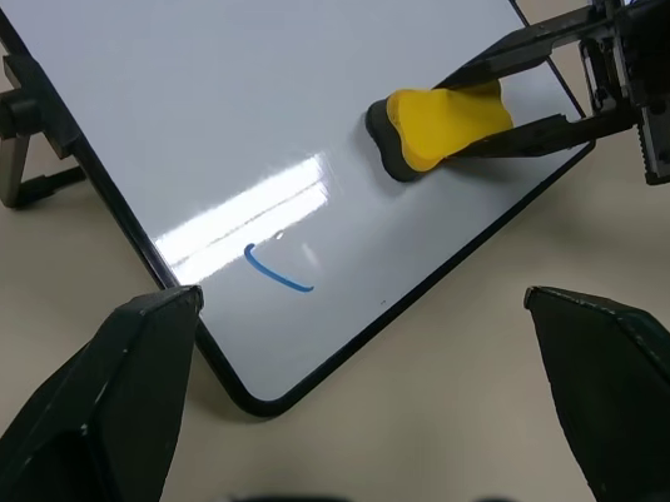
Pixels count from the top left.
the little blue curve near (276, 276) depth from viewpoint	175 millimetres.
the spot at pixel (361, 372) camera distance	195 millimetres.
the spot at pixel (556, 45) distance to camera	215 millimetres.
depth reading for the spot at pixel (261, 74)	195 millimetres.
